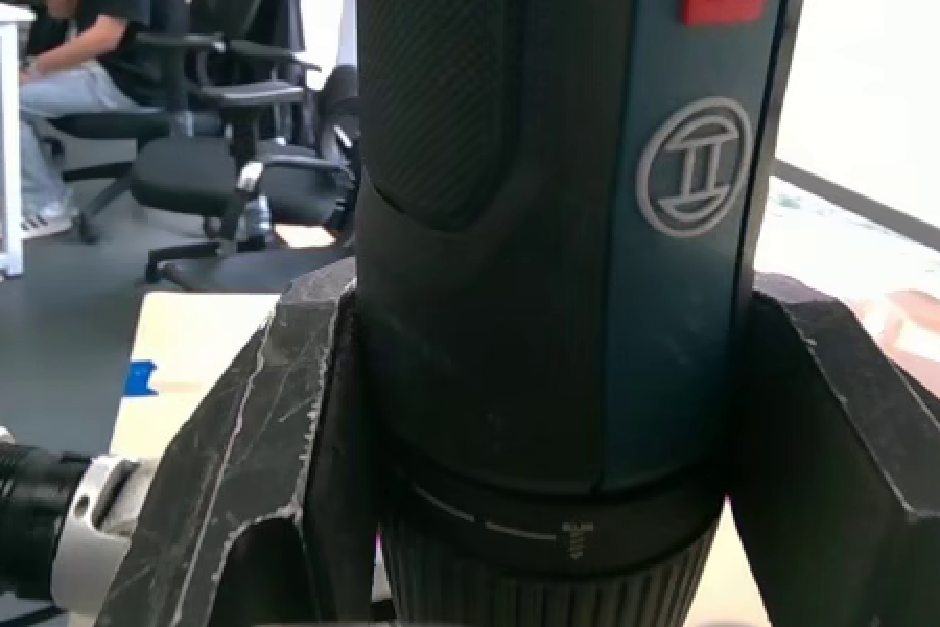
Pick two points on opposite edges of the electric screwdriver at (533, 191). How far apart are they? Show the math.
Actual size ≈ 3.3 cm
Edge pixels: (364, 191), (763, 191)
Apparent size = 763 − 364 = 399 px
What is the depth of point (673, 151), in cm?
6.1
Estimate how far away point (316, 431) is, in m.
0.063
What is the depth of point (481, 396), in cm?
6.9
